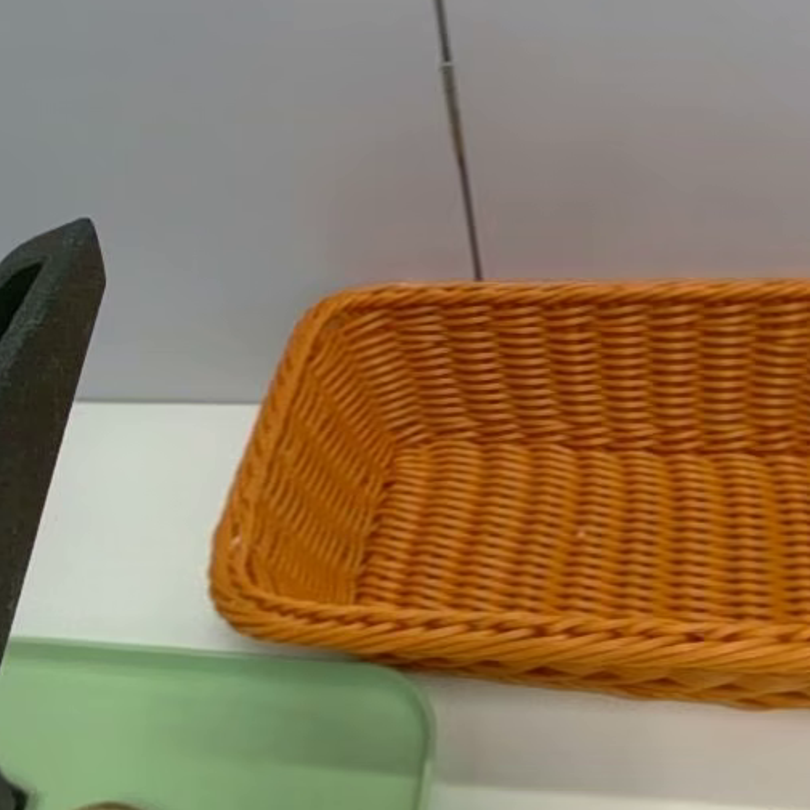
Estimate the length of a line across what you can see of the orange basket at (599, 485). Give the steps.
Physical size ≈ 18.1 cm
Edge pixels: (615, 284), (615, 693)
Size in pixels = 693 − 284 = 409 px
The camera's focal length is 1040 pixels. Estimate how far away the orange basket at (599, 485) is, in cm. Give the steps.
Distance from the camera = focal length × physical size / size in pixels = 1040 × 18.1 / 409 = 46.0 cm
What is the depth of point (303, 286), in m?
0.541
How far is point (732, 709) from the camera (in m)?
0.421
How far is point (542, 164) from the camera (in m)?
0.470
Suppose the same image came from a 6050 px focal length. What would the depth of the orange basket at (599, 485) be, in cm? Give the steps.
Distance from the camera = focal length × physical size / size in pixels = 6050 × 18.1 / 409 = 267.7 cm
